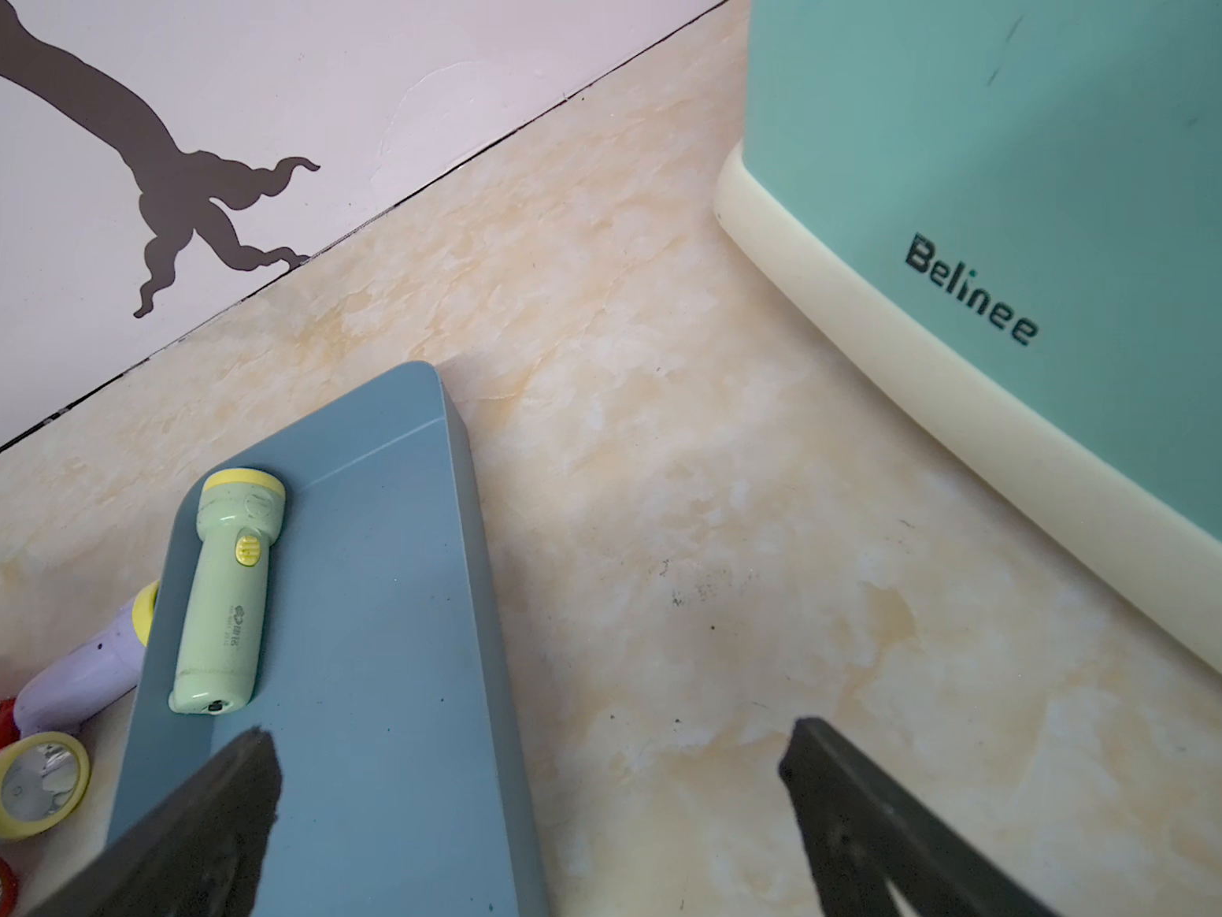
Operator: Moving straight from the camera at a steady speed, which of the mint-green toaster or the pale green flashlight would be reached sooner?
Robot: the mint-green toaster
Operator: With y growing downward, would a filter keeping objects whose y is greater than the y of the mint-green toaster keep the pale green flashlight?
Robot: yes
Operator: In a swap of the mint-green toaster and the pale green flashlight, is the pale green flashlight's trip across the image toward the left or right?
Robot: right
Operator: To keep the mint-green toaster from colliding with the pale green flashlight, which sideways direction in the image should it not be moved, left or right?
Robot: left
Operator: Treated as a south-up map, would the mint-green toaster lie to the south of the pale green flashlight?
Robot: yes
